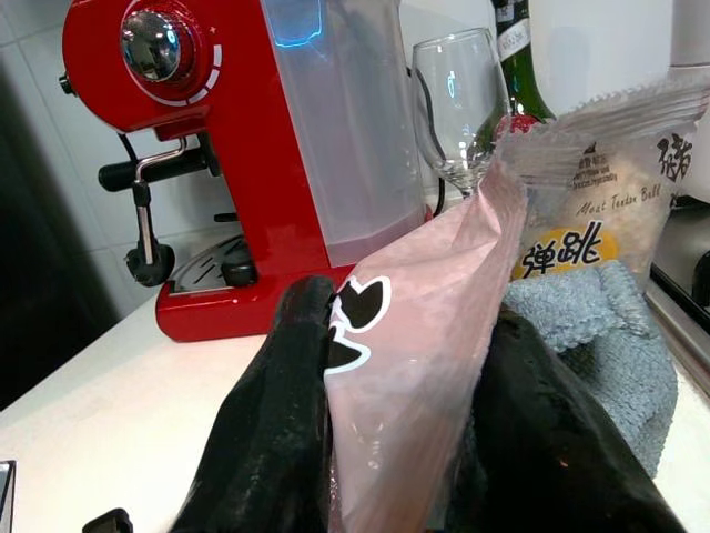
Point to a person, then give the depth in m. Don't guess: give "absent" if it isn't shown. absent
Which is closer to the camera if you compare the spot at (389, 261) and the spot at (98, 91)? The spot at (389, 261) is closest.
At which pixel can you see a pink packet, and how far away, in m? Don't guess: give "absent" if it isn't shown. (427, 333), 0.066 metres
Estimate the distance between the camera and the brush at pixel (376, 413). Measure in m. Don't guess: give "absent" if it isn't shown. absent
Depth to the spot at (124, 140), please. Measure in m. Somewhere near 0.446 metres.
